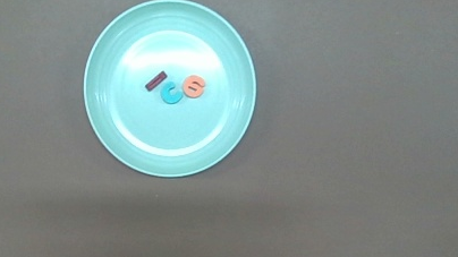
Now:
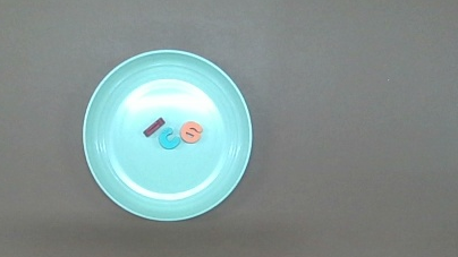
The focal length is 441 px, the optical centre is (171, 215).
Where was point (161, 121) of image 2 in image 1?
[163, 75]
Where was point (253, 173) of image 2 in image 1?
[256, 129]
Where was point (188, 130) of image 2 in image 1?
[191, 84]
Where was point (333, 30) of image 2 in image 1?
out of view
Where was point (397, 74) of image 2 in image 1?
[406, 26]
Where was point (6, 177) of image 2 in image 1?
[6, 132]
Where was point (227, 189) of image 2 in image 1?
[229, 145]
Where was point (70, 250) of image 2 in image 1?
[72, 207]
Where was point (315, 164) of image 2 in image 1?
[319, 121]
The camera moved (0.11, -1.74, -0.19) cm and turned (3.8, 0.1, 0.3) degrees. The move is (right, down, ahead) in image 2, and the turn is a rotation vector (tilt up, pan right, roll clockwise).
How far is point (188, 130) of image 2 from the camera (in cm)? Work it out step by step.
In image 1: (191, 84)
Lens distortion: small
Without the rotation = (191, 84) rotated by (-3.8, -0.1, -0.3) degrees = (189, 115)
Parallax in y = 115 - 130 = -15 px
Pixels from centre = 115 - 215 = -100 px
Depth = (focal length * move down - pixels from centre * move ahead) / parallax = (441 * (-1.74) - (-100) * (-0.19)) / (-15) = (-767.34 - 19) / (-15) = -786.34 / (-15) = 52.4 cm
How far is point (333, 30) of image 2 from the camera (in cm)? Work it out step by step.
In image 1: out of view, so can't triangulate
Estimated depth: about 51.3 cm
